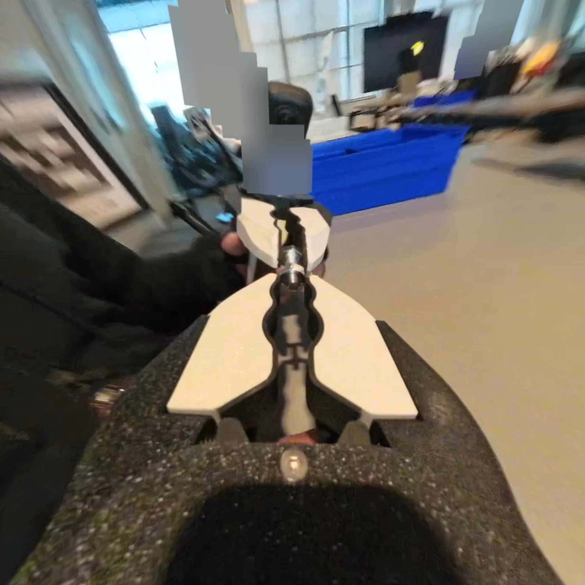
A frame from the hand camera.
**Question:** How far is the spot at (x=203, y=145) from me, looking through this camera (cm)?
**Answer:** 336.1 centimeters or so.

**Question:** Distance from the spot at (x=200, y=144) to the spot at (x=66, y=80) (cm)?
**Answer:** Looks like 138.5 centimeters.

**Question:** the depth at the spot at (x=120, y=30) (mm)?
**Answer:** Estimated at 3542 millimeters.

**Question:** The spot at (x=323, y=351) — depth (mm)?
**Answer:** Approximately 79 millimeters.

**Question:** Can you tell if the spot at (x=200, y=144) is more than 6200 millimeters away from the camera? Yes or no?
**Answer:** No.

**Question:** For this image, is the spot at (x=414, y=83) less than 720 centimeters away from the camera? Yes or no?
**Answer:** Yes.

